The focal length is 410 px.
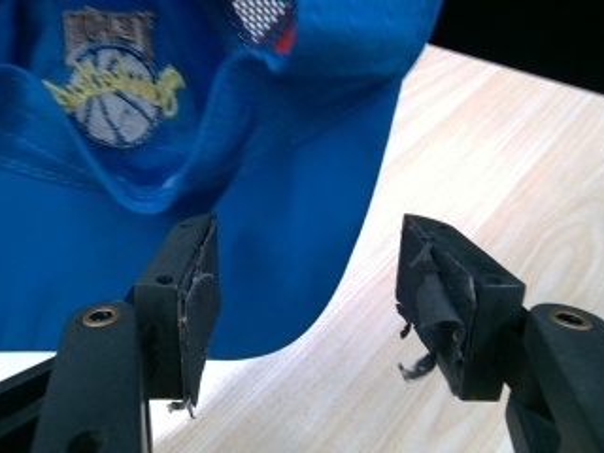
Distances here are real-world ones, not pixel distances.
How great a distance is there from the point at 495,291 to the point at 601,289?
21.9 cm

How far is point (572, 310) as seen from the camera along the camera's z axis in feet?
0.238

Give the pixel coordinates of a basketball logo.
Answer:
[110,89]

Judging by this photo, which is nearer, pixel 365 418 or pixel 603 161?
pixel 365 418

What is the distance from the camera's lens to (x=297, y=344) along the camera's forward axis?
222 mm

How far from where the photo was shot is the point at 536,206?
28.8 cm

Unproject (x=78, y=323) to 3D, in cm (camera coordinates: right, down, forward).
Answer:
(-3.7, 1.6, 6.5)

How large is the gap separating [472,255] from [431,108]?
31.7cm

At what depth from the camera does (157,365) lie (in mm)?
73

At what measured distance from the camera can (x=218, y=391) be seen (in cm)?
20.5

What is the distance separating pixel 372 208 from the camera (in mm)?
289

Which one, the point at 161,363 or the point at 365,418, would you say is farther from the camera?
the point at 365,418

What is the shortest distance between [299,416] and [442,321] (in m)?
0.141

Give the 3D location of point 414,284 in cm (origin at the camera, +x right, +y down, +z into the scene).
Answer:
(2.6, 1.3, 9.8)

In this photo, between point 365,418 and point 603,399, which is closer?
point 603,399

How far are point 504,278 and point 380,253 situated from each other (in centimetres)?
18.7

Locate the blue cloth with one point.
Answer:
(67,210)

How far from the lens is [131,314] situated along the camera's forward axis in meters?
0.067

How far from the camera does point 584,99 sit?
37.5 cm
